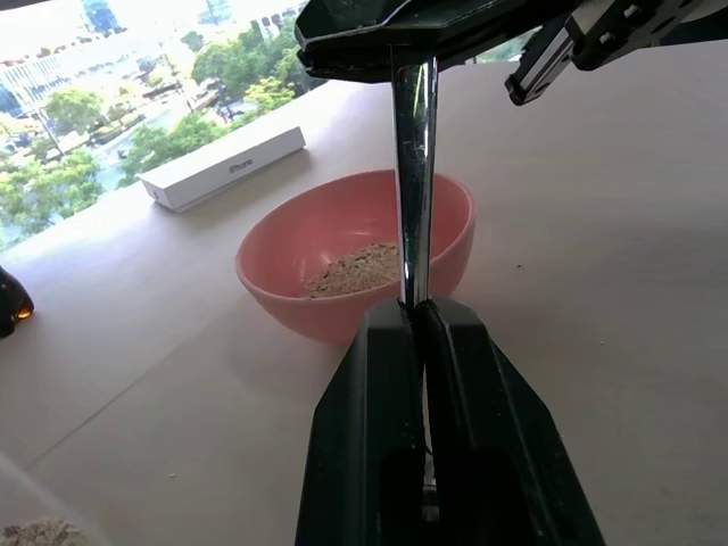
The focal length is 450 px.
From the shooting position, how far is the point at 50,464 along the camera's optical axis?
22.0 centimetres

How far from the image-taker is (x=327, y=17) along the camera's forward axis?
0.103 meters

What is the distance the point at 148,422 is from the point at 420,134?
0.689ft

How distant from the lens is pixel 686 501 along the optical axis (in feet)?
0.463

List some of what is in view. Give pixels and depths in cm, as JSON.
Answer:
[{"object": "handle", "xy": [412, 172], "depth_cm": 9.8}]

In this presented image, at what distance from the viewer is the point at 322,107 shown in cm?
66.1

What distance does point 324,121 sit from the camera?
60.2 cm

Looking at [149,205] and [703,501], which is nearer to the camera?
[703,501]

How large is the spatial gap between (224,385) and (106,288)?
20.2 centimetres

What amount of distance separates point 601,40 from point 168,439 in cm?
24.4

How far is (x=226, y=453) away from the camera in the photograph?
0.201 m

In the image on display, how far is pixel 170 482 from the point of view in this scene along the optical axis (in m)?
0.195

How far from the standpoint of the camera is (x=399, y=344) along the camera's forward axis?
0.073 metres

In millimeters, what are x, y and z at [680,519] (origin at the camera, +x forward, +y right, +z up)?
(137, 96, -75)

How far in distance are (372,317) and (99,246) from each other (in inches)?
18.61

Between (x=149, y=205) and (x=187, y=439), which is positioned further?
(x=149, y=205)

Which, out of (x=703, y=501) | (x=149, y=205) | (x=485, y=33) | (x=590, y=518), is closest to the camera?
(x=590, y=518)

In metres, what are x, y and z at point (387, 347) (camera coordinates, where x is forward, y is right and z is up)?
(0.072, 0.003, -0.012)
